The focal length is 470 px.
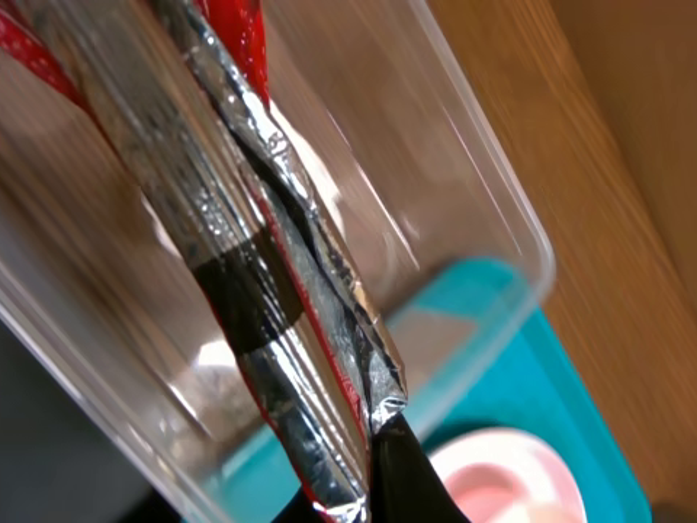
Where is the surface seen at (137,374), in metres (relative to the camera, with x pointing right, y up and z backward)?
(-0.102, -0.055, -0.233)

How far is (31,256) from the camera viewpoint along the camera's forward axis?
0.718 feet

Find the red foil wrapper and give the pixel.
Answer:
(279, 314)

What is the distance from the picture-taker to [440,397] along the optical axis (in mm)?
192

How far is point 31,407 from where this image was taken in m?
0.21

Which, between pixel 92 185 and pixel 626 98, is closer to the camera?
pixel 92 185

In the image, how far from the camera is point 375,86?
0.24 m

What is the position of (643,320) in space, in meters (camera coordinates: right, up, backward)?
(0.265, -0.053, -0.406)

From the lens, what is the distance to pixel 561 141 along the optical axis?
374mm

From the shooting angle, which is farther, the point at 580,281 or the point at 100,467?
the point at 580,281

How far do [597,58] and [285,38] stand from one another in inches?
10.52

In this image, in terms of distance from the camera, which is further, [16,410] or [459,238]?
[459,238]

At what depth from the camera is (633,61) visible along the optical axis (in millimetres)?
356

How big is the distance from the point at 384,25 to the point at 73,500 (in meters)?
0.26

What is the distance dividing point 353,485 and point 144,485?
21.1 centimetres

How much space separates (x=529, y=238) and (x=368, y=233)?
0.343ft

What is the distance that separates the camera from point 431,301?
0.27 metres

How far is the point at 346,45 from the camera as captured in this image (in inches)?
9.33
